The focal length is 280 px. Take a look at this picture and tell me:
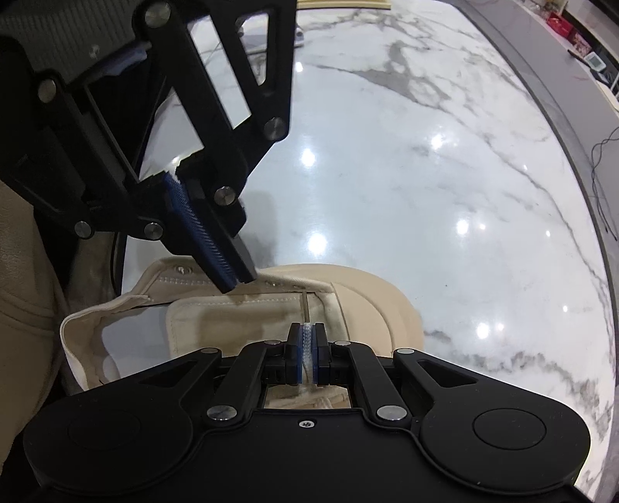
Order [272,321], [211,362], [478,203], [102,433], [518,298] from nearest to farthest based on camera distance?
1. [102,433]
2. [211,362]
3. [272,321]
4. [518,298]
5. [478,203]

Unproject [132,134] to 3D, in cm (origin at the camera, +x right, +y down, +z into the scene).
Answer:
(-16.4, -11.8, 21.7)

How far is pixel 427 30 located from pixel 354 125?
25.3 cm

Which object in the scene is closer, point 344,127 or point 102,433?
point 102,433

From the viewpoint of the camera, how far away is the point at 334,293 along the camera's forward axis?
14.7 centimetres

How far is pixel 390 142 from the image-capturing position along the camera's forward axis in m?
0.217

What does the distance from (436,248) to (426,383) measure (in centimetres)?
14.1

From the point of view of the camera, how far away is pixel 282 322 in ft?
0.493

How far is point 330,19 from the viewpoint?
0.284 meters

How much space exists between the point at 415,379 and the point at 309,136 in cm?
20.0

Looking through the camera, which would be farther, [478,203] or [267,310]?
[478,203]

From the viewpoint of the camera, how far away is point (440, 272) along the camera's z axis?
18.4 centimetres

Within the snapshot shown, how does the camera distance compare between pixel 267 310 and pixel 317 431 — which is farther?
pixel 267 310

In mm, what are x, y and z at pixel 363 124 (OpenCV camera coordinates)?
(47, -114, 223)

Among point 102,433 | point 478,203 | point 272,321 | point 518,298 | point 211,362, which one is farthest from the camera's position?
point 478,203

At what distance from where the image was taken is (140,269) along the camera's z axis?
0.187 metres

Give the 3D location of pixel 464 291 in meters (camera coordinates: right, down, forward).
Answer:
(0.108, 0.021, 0.179)

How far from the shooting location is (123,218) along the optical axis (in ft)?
0.300

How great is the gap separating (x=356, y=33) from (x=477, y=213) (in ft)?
0.868

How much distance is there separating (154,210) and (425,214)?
17.5cm

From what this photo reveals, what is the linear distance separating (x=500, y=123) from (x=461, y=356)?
23.8cm

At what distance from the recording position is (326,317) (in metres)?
0.146

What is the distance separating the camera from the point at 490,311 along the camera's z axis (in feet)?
0.571
